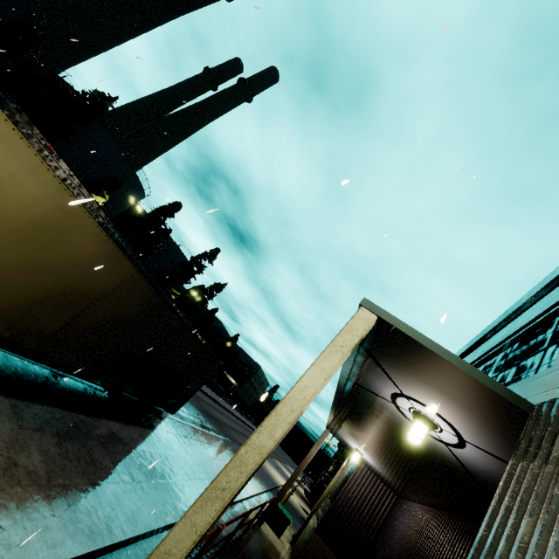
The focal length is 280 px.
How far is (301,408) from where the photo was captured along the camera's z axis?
10.1 ft

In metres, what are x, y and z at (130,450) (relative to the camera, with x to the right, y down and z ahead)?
(-4.37, 5.01, 8.20)

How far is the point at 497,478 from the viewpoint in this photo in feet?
14.0

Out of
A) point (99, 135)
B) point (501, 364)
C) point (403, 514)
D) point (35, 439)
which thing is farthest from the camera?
point (99, 135)

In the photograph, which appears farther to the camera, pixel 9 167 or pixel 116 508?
pixel 116 508

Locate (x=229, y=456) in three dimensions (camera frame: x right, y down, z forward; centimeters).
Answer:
(-353, 1243, 1964)

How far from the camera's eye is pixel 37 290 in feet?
16.4

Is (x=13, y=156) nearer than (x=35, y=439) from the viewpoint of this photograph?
Yes

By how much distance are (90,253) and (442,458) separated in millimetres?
7770

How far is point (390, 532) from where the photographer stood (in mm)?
10539

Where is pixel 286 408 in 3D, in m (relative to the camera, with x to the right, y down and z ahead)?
(0.08, 1.43, 3.09)

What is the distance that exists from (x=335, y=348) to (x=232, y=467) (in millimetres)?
1676

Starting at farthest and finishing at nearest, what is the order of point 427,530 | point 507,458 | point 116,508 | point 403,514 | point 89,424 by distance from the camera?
point 403,514, point 427,530, point 89,424, point 116,508, point 507,458

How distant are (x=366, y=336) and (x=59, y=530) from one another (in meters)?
5.55

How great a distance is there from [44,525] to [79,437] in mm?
2742

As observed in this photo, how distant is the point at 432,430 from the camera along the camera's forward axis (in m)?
4.77

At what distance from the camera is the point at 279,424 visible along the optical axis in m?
3.00

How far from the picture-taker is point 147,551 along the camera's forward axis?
5879 millimetres

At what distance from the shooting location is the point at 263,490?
20.3 metres

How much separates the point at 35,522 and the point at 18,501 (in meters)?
0.39

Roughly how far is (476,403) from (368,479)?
12067 millimetres

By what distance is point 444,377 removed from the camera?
3.46 metres
